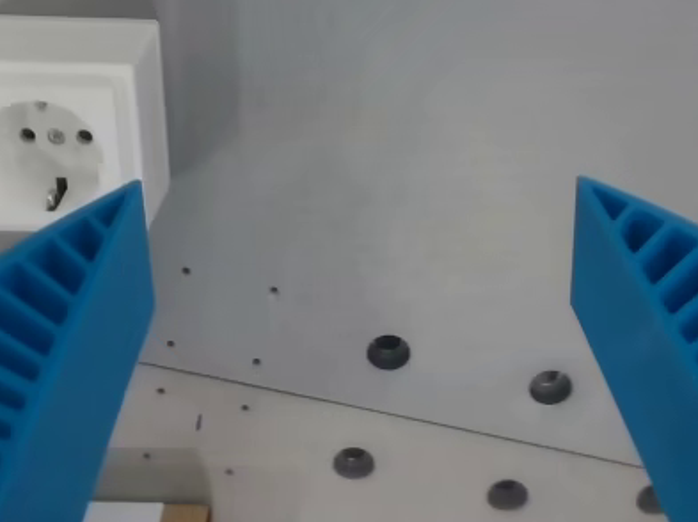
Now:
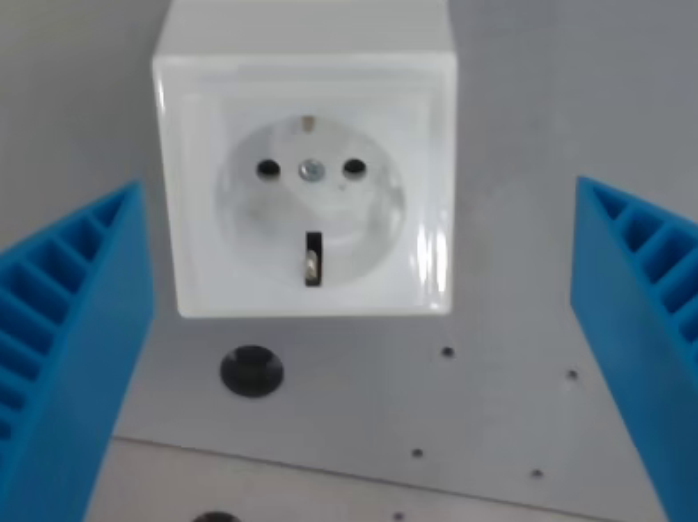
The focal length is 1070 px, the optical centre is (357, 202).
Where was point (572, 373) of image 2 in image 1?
[274, 289]
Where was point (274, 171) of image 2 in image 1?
[31, 136]
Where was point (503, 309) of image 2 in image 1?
[221, 241]
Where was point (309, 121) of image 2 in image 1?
[42, 104]
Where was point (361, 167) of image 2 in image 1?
[89, 136]
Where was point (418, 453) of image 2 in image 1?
[171, 344]
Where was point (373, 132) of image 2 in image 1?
[79, 113]
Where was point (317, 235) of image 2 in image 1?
[63, 179]
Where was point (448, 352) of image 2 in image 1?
[186, 271]
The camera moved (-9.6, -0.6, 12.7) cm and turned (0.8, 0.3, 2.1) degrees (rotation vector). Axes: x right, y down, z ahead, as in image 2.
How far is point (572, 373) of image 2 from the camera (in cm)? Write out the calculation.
Match in image 1: (274, 289)
Lens distortion: small
With the camera's turn undone = (274, 289) rotated by (-0.8, -0.3, -2.1) degrees = (272, 307)
Disparity in x = 272 - 572 = -300 px
Pixels from centre = 272 - 357 = -85 px
Depth = (focal length * move right - pixels from centre * move ahead) / disparity = (1070 * (-9.6) - (-85) * 12.7) / (-300) = (-10272 - (-1079.5)) / (-300) = -9192.5 / (-300) = 30.6 cm
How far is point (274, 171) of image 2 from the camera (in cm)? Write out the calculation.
Match in image 1: (31, 136)
Lens distortion: small
With the camera's turn undone = (31, 136) rotated by (-0.8, -0.3, -2.1) degrees = (23, 163)
Disparity in x = 23 - 274 = -251 px
Pixels from centre = 23 - 357 = -334 px
Depth = (focal length * move right - pixels from centre * move ahead) / disparity = (1070 * (-9.6) - (-334) * 12.7) / (-251) = (-10272 - (-4241.8)) / (-251) = -6030.2 / (-251) = 24.0 cm
